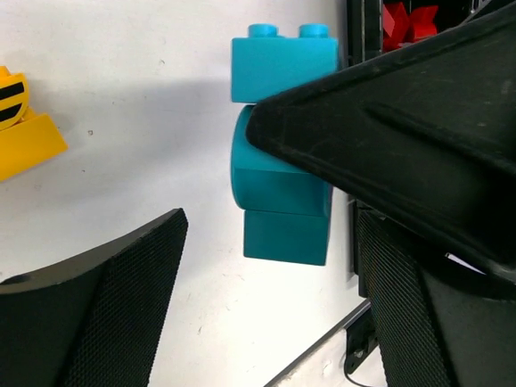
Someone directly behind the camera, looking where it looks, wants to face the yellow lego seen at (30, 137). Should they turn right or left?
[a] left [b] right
a
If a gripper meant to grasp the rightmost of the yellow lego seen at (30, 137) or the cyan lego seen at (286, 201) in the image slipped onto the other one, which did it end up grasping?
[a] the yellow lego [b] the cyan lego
a
